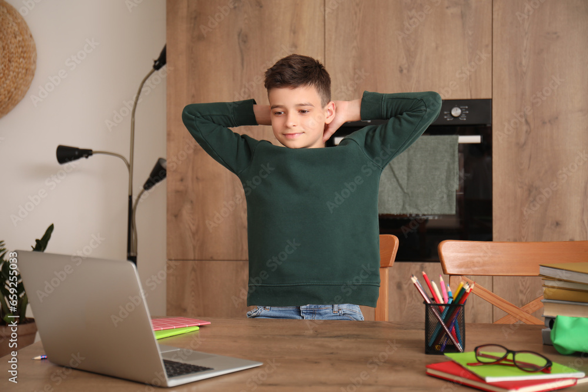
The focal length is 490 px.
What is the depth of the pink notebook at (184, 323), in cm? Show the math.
Endpoints: (153, 328), (210, 321)
True size: about 11.1 cm
Size in pixels = sqrt((210 - 153)^2 + (328 - 321)^2) = 57 px
Distance = focal length * true size / size in pixels = 490 * 11.1 / 57 = 95.4 cm
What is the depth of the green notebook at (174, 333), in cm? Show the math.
Endpoints: (154, 335), (198, 329)
True size: about 8.1 cm
Size in pixels = sqrt((198 - 154)^2 + (335 - 329)^2) = 44 px
Distance = focal length * true size / size in pixels = 490 * 8.1 / 44 = 90.2 cm
